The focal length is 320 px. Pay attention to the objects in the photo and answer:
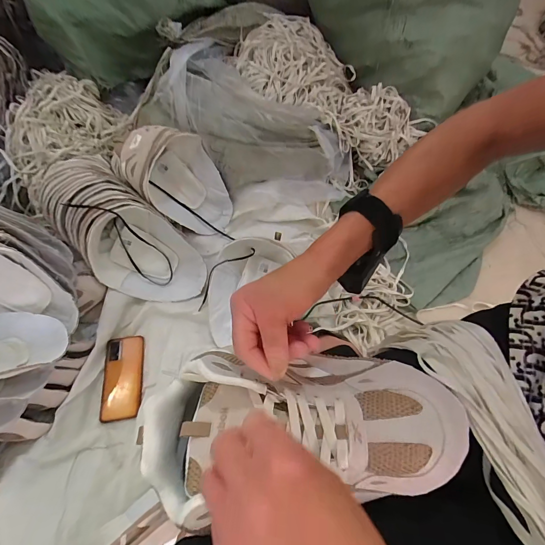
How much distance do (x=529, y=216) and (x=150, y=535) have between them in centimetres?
104.2

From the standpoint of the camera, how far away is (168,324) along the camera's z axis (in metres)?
0.697

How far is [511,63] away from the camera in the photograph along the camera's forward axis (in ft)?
4.085

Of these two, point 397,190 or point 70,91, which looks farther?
point 70,91

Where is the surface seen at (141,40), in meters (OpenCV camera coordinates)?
(-0.366, -0.646, 0.885)

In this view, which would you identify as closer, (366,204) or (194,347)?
(366,204)

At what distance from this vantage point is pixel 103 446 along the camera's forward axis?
59.1cm

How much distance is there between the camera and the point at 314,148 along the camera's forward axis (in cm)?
79.4

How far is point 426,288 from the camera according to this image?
0.727m

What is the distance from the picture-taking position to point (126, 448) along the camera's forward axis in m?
0.592

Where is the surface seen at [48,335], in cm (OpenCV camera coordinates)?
(-40.3, 11.4, 57.1)

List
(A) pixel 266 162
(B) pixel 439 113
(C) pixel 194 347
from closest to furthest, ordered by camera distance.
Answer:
(C) pixel 194 347 → (A) pixel 266 162 → (B) pixel 439 113

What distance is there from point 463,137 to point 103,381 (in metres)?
0.723

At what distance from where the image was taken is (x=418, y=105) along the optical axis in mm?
868

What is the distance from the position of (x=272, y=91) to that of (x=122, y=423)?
81.5 centimetres

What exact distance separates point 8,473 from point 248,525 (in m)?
0.644

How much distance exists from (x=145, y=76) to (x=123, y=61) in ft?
0.242

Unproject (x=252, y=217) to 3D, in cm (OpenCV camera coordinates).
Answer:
(-5.3, -14.3, 83.1)

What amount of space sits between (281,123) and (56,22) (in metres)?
0.676

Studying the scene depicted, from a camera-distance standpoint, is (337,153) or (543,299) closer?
(543,299)

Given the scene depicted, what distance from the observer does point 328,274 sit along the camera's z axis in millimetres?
258

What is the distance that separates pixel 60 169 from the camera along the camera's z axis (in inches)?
27.95

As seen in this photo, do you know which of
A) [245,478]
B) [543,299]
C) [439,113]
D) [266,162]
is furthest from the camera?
[439,113]
